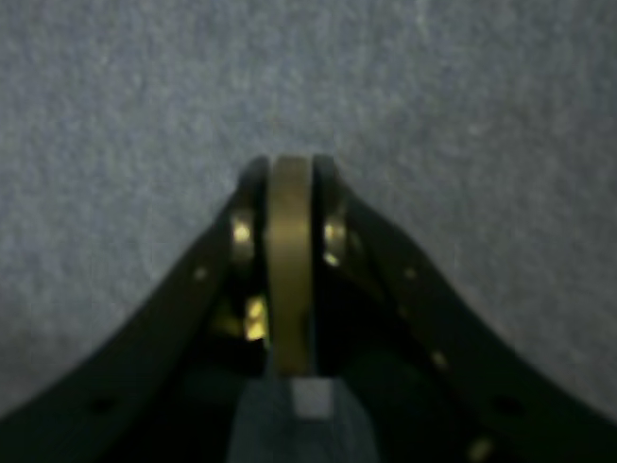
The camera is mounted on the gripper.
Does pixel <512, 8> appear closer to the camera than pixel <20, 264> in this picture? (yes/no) Yes.
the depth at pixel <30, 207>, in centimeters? I'd estimate 14.8 cm.
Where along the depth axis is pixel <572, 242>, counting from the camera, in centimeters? Around 12.0 cm.
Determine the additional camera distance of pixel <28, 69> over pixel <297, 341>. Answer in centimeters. It's 5.6 cm deeper.
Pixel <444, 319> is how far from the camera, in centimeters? Pixel <444, 319> sits about 7.2 cm away.
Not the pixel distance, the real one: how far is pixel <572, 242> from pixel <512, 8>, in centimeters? My estimate is 6.0 cm.
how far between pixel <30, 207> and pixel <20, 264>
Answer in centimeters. Straight line: 1.6 cm.
